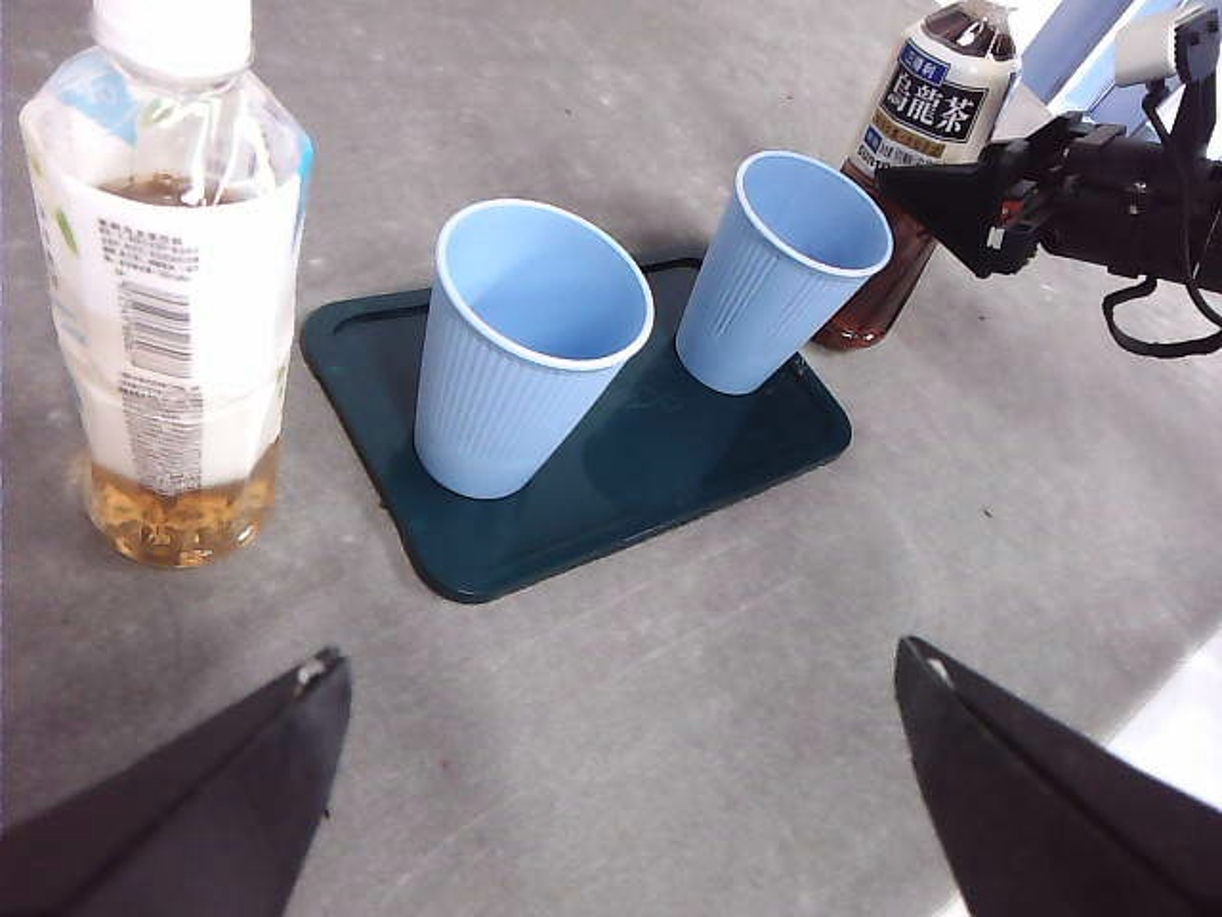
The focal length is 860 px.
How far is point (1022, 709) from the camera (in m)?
0.098
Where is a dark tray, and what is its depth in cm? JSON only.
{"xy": [669, 449], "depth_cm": 43.7}
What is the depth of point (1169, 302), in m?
0.758
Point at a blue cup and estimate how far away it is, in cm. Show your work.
Pixel: (541, 306)
Endpoints: (518, 487), (554, 207)
Size in pixels = √((554 - 518)² + (487 - 207)²) = 282 px
Real size ≈ 11.8 cm
Distance from the camera = focal length · real size / size in pixels = 860 · 11.8 / 282 = 36.0 cm
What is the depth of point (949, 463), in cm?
52.1
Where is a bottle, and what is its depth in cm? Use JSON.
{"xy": [167, 161], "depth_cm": 19.7}
